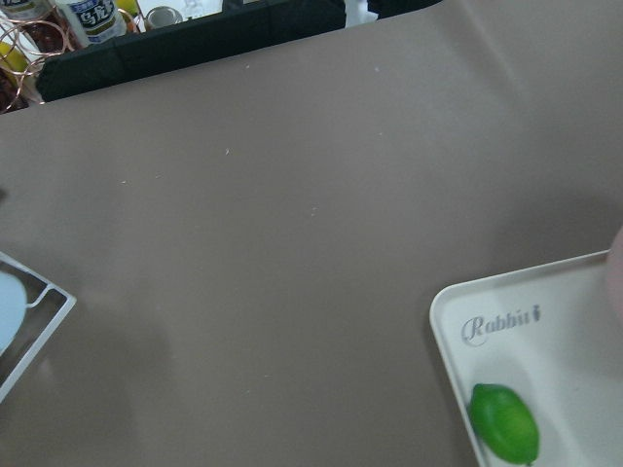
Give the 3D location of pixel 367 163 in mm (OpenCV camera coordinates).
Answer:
(63, -83, 517)

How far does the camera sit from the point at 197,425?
0.42 metres

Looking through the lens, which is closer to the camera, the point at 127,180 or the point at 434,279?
the point at 434,279

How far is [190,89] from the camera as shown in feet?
1.80

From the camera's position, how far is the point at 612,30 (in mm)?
597

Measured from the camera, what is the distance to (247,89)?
0.55 meters

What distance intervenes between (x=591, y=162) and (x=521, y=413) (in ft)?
1.00

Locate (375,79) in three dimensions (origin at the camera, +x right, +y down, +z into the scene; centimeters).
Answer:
(7.8, -19.4, 56.0)

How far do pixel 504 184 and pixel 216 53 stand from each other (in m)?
0.38

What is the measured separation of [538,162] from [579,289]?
151 mm

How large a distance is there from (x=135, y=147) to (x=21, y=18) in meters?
0.24

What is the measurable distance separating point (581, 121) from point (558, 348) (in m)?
0.28

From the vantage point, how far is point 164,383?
1.407 ft

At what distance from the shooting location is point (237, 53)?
0.58 metres

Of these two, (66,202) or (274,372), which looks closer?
(274,372)

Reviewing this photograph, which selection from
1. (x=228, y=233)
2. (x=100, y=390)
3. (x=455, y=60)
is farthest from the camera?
(x=455, y=60)

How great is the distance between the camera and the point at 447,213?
49.7 centimetres

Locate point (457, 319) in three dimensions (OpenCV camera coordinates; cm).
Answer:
(14.6, 8.4, 45.5)

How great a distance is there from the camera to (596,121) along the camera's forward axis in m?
0.55

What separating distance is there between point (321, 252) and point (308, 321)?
0.244 ft

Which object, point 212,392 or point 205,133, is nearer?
point 212,392

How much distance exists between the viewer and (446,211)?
0.50 metres

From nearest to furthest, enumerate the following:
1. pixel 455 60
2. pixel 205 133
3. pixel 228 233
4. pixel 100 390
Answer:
pixel 100 390
pixel 228 233
pixel 205 133
pixel 455 60
